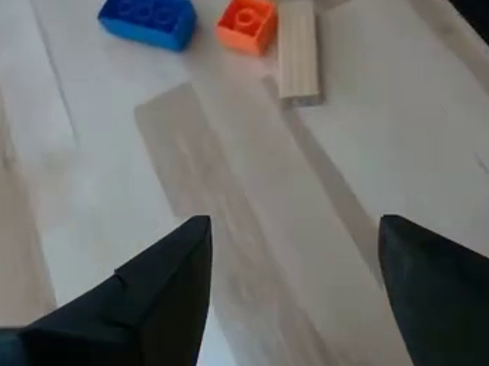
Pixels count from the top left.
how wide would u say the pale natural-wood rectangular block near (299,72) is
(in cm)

About 2.4 centimeters, judging by the image.

